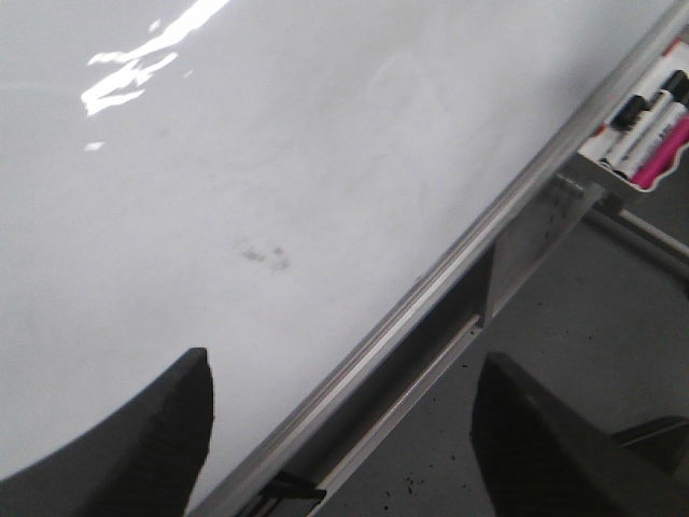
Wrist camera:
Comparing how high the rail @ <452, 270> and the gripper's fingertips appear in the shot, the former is higher.
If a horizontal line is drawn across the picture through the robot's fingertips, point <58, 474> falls below it.
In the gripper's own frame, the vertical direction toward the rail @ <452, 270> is down.
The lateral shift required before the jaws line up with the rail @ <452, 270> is 68 millimeters right.
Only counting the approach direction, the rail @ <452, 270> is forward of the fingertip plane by 193 millimeters.
